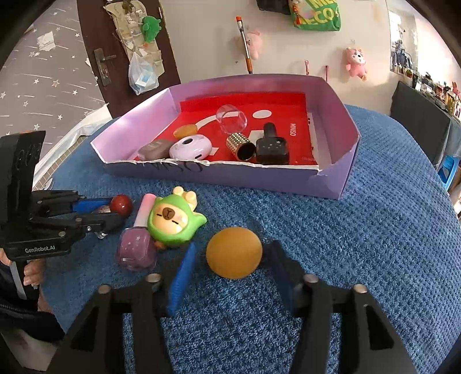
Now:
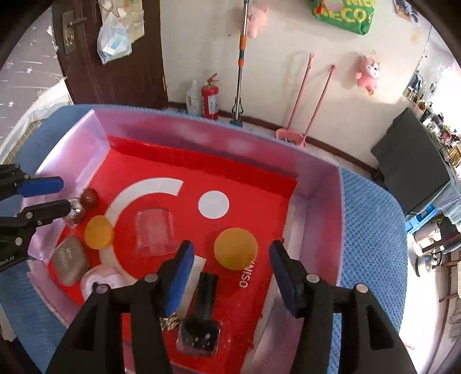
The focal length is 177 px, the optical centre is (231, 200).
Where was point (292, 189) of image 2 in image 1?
[304, 99]
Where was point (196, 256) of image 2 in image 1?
[257, 130]
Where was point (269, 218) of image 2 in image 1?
[296, 113]
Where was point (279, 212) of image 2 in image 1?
[301, 111]
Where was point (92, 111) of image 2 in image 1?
[167, 88]
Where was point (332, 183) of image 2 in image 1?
[321, 82]
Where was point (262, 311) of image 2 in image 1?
[312, 145]
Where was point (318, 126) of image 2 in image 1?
hidden
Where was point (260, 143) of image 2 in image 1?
[277, 77]
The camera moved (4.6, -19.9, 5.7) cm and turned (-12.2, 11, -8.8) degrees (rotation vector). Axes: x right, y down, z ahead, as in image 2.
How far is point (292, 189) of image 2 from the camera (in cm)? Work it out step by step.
Match in image 1: (304, 99)
Lens distortion: too large to triangulate
Estimated depth: about 17.9 cm
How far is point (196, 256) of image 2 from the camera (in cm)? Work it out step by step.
Match in image 1: (257, 130)
Lens distortion: too large to triangulate
Estimated depth: about 16.1 cm
